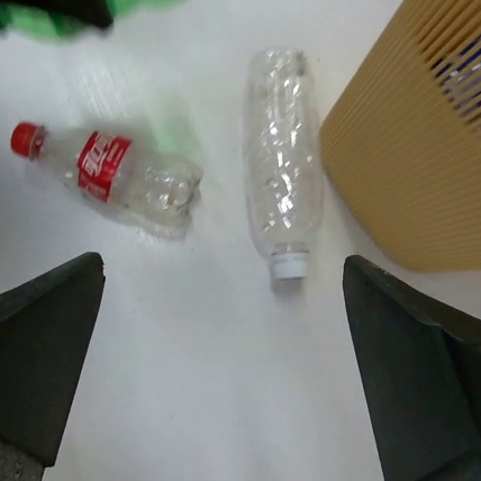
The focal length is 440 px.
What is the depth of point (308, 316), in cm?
40.7
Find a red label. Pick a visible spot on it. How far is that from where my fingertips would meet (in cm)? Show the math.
Where the fingertips would meet: at (220, 264), depth ~ 14.9 cm
Red label: at (101, 155), depth ~ 35.1 cm
Ahead = object depth - fingertip depth = 35.1 - 14.9 = 20.2 cm
Right of the fingertips ~ -10.3 cm
Down from the fingertips ~ -6.1 cm
Straight-line distance = sqrt(ahead**2 + right**2 + down**2) = sqrt(20.2**2 + (-10.3)**2 + (-6.1)**2) = 23.5 cm
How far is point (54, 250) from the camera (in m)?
0.383
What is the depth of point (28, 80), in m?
0.415
